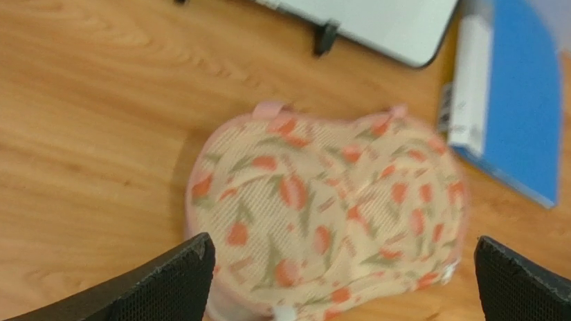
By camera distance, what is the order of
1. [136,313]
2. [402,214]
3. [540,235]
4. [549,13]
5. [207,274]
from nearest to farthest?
1. [136,313]
2. [207,274]
3. [402,214]
4. [540,235]
5. [549,13]

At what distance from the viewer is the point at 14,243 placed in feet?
1.076

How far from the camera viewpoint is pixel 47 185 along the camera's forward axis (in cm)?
34.6

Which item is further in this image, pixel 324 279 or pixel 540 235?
pixel 540 235

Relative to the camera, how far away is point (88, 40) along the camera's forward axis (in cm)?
38.7

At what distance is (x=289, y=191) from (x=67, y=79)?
7.52 inches

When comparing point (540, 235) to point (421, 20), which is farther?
point (540, 235)

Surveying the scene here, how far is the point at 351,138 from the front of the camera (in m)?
0.448

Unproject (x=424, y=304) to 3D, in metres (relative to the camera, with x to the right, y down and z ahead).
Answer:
(0.151, 0.155, 0.462)

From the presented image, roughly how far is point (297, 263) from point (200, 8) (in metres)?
0.252

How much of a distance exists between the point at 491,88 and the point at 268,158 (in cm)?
33.8

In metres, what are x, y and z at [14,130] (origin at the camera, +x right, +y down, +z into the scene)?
(-0.190, -0.020, 0.347)

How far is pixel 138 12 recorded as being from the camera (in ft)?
1.350

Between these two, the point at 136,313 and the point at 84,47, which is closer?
the point at 136,313

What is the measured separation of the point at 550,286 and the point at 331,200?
0.322m

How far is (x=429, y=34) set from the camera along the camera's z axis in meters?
0.503

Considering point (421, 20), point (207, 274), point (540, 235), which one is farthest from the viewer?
point (540, 235)

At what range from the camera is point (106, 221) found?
35.5cm

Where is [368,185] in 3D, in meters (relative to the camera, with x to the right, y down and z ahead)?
(0.084, 0.026, 0.444)

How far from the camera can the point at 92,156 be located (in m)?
0.364

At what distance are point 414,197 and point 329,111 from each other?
12.6 cm

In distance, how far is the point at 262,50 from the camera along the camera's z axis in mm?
457

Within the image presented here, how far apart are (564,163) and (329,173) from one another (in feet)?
1.484
